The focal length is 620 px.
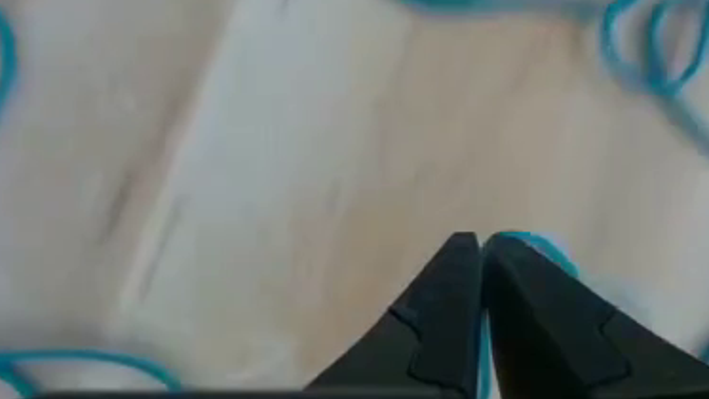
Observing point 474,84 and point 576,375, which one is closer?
point 576,375

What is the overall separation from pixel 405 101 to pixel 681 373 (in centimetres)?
10.8

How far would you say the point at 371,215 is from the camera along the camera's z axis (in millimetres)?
154

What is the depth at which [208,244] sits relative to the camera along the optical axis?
15.1 cm

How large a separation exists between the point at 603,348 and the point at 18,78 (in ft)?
0.465

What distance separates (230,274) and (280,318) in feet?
0.050

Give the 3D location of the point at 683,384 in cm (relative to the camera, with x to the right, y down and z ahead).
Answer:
(3.2, 1.8, 5.7)

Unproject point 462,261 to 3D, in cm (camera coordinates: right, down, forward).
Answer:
(1.6, 0.9, 9.2)

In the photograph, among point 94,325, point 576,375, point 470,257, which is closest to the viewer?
point 576,375

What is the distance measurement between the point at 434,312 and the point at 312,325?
0.080m

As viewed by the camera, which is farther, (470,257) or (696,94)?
(696,94)

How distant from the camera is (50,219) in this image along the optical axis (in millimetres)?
149

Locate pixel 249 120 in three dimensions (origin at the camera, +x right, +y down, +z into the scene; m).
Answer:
(-0.025, -0.019, 0.154)

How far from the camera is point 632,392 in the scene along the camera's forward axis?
0.183 ft

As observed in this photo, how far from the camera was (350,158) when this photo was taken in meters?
0.155

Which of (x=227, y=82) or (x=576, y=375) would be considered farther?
(x=227, y=82)

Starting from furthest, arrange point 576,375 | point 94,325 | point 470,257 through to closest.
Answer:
1. point 94,325
2. point 470,257
3. point 576,375

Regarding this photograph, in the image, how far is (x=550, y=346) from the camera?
69mm

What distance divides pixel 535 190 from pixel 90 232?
10.7 centimetres

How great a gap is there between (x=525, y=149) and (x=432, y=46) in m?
0.036

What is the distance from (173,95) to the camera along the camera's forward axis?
0.153m

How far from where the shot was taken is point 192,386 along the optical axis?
148 millimetres

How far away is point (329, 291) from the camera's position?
0.152 meters
